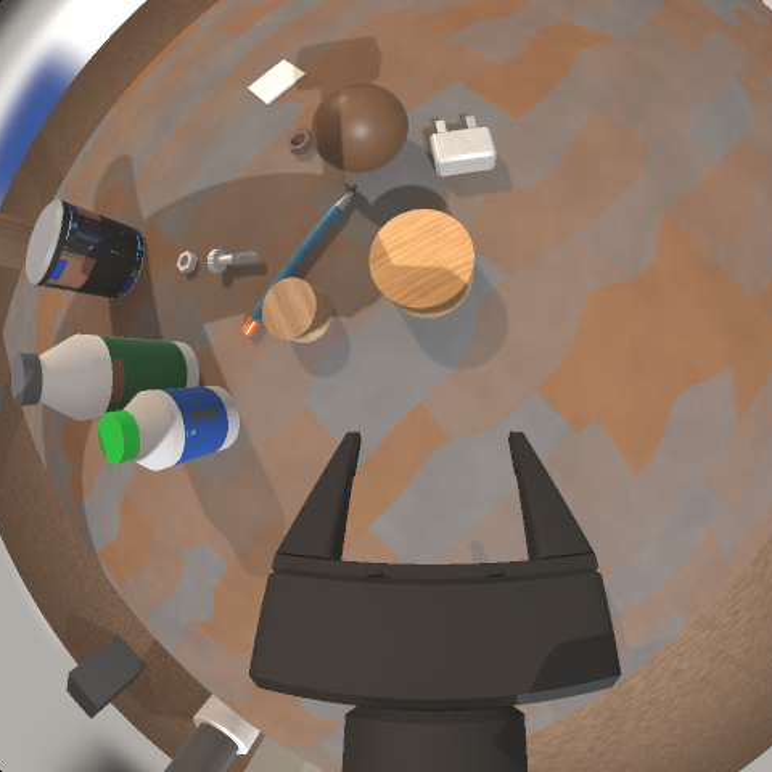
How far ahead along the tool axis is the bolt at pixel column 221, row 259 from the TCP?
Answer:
around 141 millimeters
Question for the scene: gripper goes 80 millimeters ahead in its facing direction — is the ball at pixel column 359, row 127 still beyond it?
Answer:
yes
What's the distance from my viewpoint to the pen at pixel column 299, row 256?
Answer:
around 229 millimeters
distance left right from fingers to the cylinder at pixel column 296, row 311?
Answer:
left 86 millimeters
